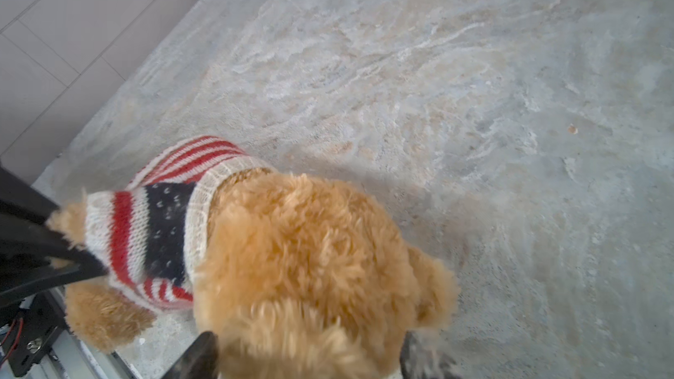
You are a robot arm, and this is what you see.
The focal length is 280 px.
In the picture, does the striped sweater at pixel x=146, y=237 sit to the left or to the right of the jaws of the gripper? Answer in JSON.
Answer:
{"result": "left"}
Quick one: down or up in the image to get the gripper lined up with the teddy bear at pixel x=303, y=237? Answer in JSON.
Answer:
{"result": "up"}
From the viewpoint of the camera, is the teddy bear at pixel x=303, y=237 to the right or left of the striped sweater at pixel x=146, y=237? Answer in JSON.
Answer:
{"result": "right"}
